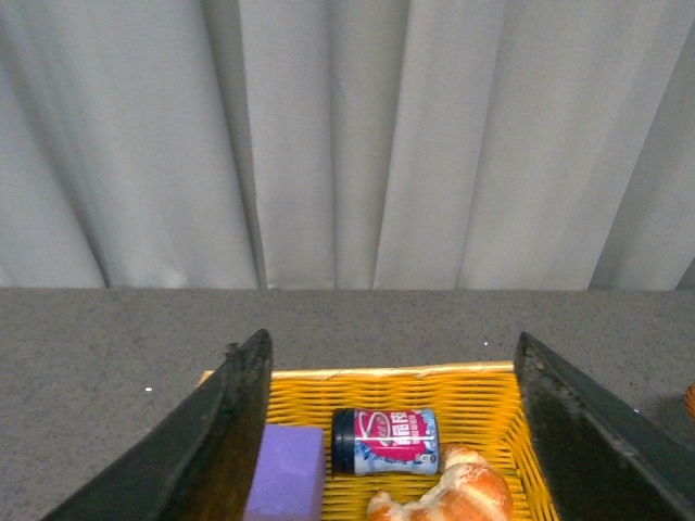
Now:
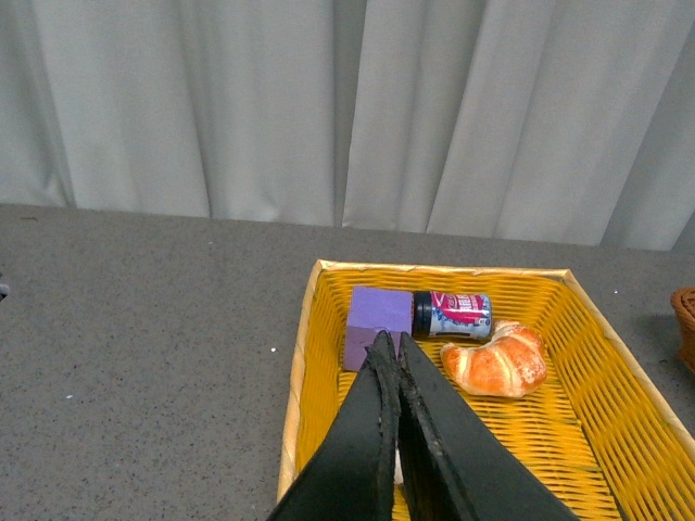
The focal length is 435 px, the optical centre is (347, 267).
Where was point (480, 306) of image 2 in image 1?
[422, 431]
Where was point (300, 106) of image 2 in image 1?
[184, 153]
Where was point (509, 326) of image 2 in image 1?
[463, 465]
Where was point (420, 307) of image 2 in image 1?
[340, 438]
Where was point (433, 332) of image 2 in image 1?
[361, 473]
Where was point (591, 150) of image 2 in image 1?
[570, 181]
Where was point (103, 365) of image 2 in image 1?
out of view
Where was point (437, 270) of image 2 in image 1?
[367, 375]
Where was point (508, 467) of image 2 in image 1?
on the gripper
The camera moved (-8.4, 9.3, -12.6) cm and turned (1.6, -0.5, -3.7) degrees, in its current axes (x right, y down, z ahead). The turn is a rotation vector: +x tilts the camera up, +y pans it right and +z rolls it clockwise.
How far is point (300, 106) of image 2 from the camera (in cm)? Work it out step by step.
In image 1: (184, 153)
Lens distortion: small
Corrected for the turn = (184, 153) rotated by (-1.6, 0.5, 3.7) degrees = (197, 156)
Shift in x = 197 - 300 = -103 px
Pixels from centre = 197 - 347 = -150 px
Depth = (focal length * move right - pixels from centre * move ahead) / shift = (435 * (-8.4) - (-150) * (-12.6)) / (-103) = (-3654 - 1890) / (-103) = -5544 / (-103) = 53.8 cm
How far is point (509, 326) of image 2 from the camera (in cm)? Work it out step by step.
In image 1: (463, 465)
Lens distortion: small
Corrected for the turn = (463, 465) rotated by (-1.6, 0.5, 3.7) degrees = (455, 488)
Shift in y = 488 - 326 = 162 px
Pixels from centre = 488 - 267 = 221 px
Depth = (focal length * move down - pixels from centre * move ahead) / shift = (435 * 9.3 - 221 * (-12.6)) / 162 = (4045.5 - (-2784.6)) / 162 = 6830.1 / 162 = 42.2 cm
